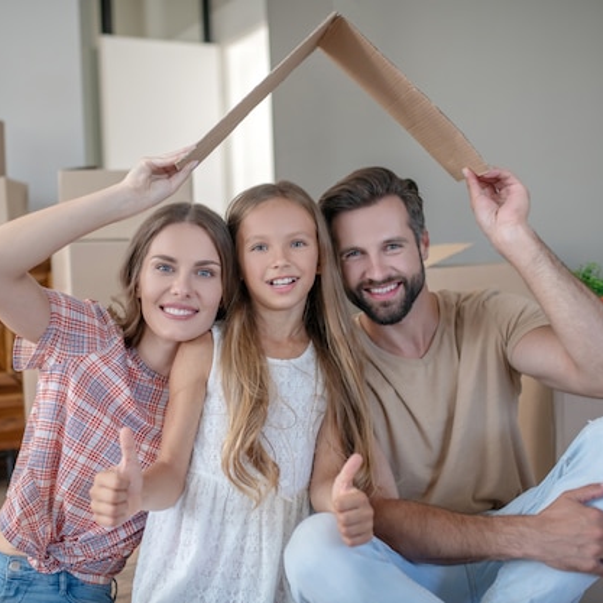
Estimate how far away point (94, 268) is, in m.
2.426
